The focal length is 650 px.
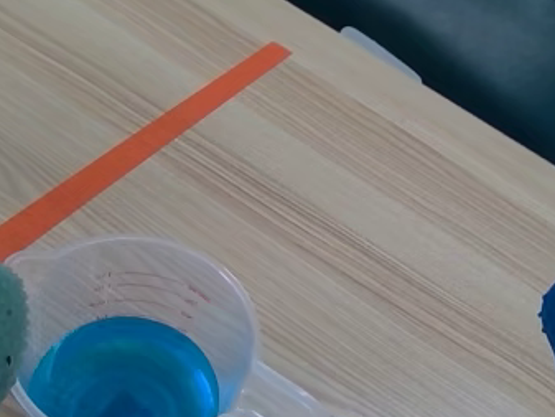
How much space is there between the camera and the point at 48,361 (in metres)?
0.277

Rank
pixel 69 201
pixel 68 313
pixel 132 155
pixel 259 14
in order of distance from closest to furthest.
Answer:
pixel 68 313 < pixel 69 201 < pixel 132 155 < pixel 259 14

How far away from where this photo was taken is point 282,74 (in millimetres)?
509

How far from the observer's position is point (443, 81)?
24.84 inches

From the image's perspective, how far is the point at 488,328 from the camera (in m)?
0.390

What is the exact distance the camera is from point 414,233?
1.412ft

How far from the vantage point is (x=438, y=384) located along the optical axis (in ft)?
1.161

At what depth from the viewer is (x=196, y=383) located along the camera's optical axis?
0.952 feet

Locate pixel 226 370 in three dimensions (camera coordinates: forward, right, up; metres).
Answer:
(0.273, -0.022, -0.069)

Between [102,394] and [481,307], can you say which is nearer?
[102,394]

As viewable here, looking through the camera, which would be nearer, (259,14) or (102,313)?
(102,313)

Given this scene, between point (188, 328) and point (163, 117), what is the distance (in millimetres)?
194

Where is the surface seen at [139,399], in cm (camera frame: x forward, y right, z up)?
(28.8, -6.1, -8.5)

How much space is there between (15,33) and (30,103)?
0.069 meters

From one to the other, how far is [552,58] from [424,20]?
0.129 m

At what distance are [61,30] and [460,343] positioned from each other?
0.345 m

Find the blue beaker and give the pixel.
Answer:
[132, 376]

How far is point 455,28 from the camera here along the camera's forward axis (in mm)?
612
